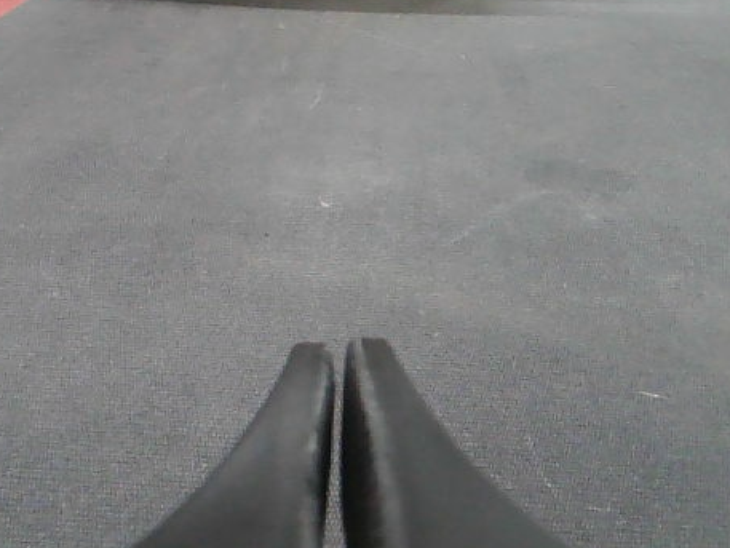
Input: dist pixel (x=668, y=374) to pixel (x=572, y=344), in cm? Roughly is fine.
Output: 4 centimeters
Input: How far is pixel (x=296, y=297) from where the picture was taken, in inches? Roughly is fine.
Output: 16 inches
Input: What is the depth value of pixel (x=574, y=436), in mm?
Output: 328 millimeters
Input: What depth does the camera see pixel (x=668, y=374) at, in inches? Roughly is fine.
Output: 14 inches
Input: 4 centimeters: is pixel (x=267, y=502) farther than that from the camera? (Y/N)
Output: Y
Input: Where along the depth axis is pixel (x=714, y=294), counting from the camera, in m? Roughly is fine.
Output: 0.41 meters
